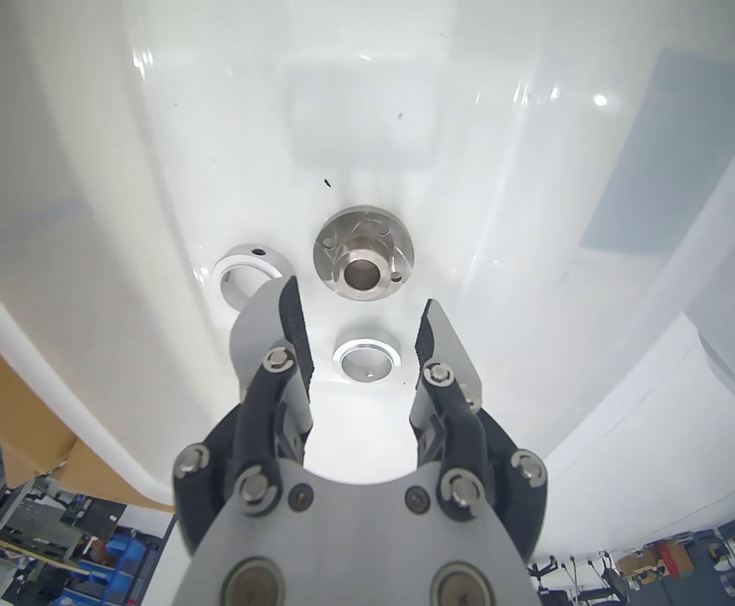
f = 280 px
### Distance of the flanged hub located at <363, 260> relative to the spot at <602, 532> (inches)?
171.9 inches.

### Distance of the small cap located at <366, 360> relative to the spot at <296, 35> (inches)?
7.2 inches.

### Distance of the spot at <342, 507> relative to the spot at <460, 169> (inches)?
5.6 inches.

